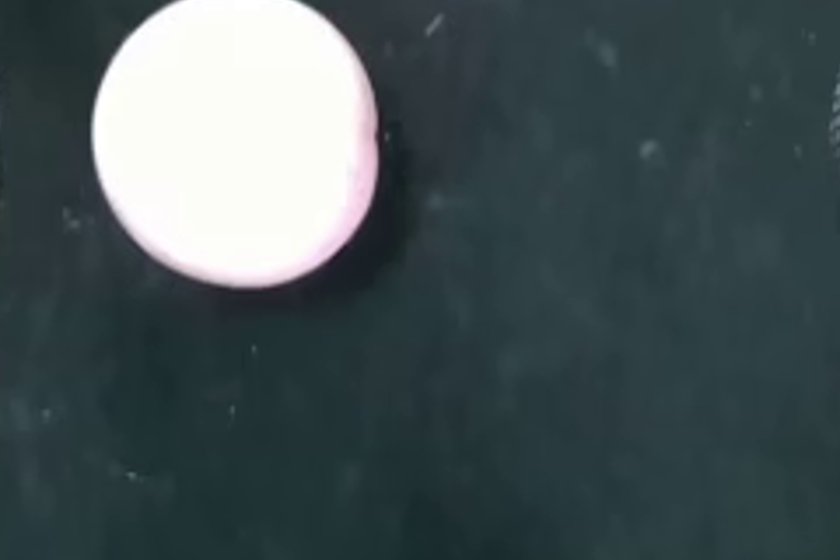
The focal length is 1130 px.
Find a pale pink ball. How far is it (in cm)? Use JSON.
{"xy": [232, 124], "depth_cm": 25.1}
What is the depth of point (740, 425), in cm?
28.0
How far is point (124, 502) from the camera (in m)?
0.260
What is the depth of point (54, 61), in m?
0.290
